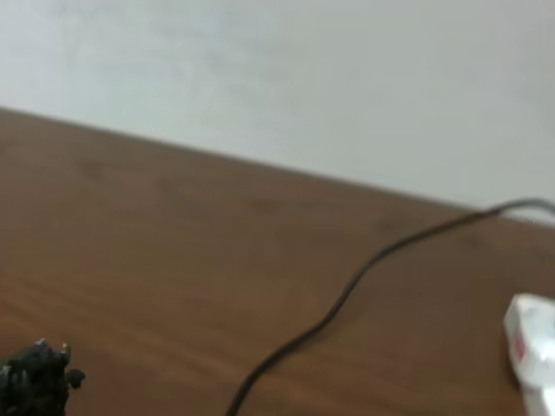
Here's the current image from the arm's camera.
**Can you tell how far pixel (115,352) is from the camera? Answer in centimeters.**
The depth is 34.8 centimeters.

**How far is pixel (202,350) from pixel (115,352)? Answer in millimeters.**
About 55 millimeters.

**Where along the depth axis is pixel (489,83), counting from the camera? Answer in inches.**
The depth is 21.2 inches.

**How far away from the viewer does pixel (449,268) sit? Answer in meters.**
About 0.475 meters from the camera.

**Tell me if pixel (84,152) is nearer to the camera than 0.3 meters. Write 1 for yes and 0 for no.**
0

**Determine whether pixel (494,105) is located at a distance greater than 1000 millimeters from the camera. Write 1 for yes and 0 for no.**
0

